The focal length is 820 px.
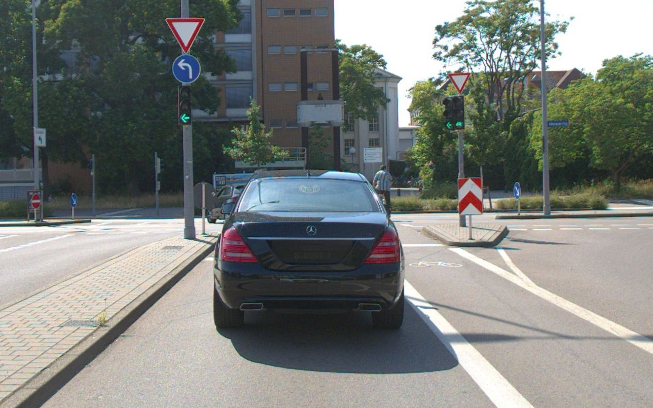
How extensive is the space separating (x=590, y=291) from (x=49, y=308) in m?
6.74

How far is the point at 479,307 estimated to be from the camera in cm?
948

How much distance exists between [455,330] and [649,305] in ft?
9.58

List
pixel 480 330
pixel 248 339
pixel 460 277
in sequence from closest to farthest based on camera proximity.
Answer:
pixel 248 339
pixel 480 330
pixel 460 277

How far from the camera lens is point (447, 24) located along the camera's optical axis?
7177cm

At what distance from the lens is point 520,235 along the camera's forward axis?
1943cm

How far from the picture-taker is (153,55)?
55671 millimetres

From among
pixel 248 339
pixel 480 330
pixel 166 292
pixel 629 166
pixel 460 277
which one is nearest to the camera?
pixel 248 339

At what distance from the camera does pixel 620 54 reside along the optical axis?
50.4 meters

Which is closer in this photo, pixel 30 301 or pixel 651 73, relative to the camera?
pixel 30 301

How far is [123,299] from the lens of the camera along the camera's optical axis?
902cm

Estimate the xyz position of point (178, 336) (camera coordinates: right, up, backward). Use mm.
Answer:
(-1371, -1166, -7610)

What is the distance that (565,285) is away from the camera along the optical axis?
1133cm

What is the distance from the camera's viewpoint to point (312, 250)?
7.03 m

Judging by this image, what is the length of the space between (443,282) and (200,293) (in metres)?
3.49

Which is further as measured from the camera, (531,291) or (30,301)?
(531,291)

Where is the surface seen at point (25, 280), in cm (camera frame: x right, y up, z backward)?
(-434, -105, -1180)

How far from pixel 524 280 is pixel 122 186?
5799 centimetres

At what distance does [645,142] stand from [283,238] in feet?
142

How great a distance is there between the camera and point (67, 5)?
52926 mm

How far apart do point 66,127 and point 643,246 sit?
43.1 m

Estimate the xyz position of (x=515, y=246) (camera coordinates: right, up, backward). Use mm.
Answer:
(3886, -821, -16967)

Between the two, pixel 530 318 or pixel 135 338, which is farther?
pixel 530 318
